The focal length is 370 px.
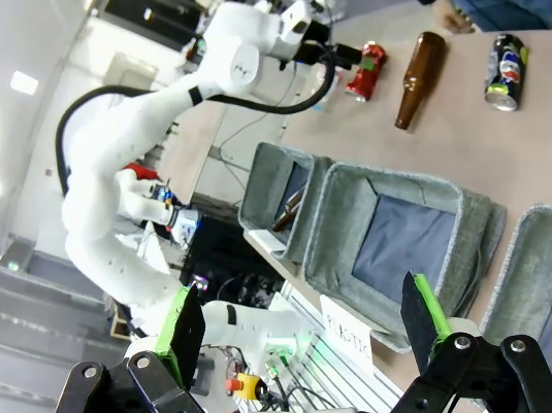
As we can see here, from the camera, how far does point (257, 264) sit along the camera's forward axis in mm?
2179

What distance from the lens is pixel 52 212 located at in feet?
16.474

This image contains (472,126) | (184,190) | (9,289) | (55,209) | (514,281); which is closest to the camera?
(514,281)

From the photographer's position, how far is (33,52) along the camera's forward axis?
357.8 centimetres

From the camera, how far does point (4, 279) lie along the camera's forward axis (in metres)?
3.843

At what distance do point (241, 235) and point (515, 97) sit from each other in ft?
5.671

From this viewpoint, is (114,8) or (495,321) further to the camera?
(114,8)

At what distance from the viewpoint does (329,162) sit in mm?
732

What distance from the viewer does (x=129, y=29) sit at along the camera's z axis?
4.588m

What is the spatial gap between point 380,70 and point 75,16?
204.73 inches

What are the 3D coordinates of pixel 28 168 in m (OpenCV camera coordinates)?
(-3.644, -0.550, 4.704)

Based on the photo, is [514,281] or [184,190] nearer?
[514,281]

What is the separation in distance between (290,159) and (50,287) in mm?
4726

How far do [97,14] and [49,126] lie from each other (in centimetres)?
171.9

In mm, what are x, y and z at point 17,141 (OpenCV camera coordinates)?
(-3339, -824, 4010)

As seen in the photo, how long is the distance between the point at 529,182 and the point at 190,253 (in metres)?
1.761

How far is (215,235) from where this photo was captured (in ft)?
6.537

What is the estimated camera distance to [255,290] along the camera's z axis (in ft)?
7.867

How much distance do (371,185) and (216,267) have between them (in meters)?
1.593

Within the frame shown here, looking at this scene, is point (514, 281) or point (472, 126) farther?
point (472, 126)

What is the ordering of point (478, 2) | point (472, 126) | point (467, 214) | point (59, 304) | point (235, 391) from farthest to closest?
point (59, 304) → point (235, 391) → point (478, 2) → point (472, 126) → point (467, 214)

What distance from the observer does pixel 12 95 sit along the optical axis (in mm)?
3468

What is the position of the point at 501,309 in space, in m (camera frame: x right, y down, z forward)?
(0.244, 0.113, 0.348)
